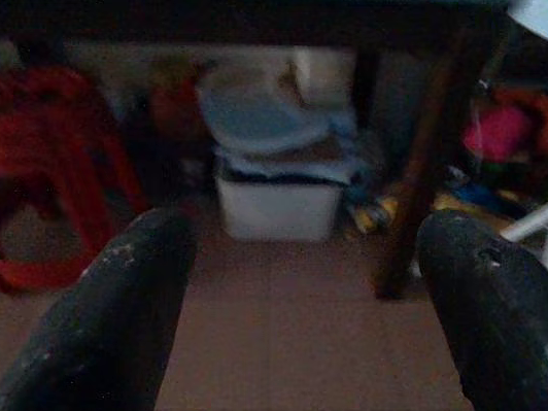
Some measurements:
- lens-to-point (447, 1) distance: 55.0 centimetres
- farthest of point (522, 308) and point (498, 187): point (498, 187)
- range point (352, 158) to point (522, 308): 95.7 centimetres
